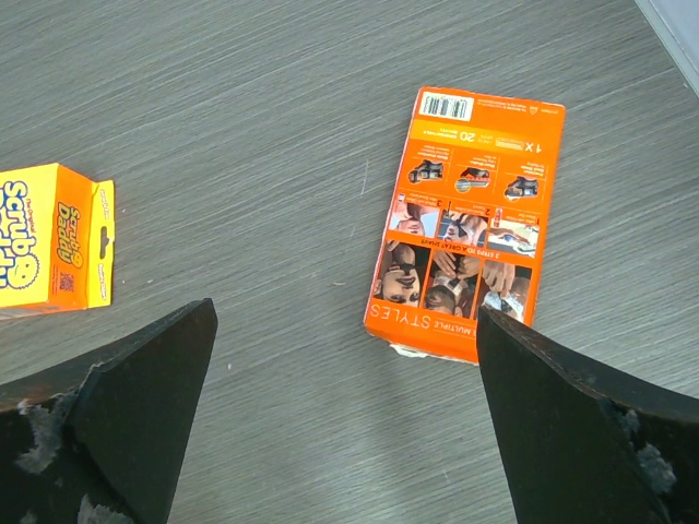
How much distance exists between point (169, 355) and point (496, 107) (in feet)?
0.924

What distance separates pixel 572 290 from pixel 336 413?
17.6cm

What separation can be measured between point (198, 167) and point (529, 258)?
255mm

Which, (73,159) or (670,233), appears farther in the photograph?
(73,159)

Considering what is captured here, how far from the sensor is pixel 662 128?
32.8cm

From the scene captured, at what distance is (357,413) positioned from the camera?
0.312m

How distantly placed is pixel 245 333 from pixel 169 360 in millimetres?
223

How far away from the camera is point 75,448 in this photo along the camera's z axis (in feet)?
0.254

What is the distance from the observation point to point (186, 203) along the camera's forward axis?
0.366m

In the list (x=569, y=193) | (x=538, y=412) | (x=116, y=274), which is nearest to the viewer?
(x=538, y=412)

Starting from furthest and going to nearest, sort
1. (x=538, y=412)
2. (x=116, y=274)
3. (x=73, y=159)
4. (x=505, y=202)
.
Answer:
(x=73, y=159) → (x=116, y=274) → (x=505, y=202) → (x=538, y=412)

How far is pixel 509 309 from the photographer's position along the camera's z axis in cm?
29.0

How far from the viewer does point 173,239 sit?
36.0 cm

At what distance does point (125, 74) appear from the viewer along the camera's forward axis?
403mm

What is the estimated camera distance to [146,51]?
0.406m

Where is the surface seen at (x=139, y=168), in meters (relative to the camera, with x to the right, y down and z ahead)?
(-0.169, -0.075, 0.379)

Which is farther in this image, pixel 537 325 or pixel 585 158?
pixel 585 158

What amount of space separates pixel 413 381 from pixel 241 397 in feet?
0.387

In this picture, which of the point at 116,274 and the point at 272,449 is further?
the point at 116,274

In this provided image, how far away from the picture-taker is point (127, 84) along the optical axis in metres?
0.401

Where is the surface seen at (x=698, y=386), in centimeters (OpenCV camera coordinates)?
(21.5, 7.7, 28.7)

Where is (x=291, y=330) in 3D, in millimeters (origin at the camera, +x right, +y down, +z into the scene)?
(-41, 48, 331)

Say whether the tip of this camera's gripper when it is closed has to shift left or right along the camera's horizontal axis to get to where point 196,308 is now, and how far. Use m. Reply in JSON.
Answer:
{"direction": "left", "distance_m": 0.043}

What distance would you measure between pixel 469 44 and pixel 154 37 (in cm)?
26.7

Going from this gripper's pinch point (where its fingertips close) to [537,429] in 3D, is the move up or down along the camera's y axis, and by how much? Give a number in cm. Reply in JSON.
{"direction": "down", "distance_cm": 1.9}

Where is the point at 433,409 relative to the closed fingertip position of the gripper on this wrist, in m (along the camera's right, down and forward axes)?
(0.057, 0.079, 0.156)

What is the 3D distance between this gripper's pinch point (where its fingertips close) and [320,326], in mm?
182
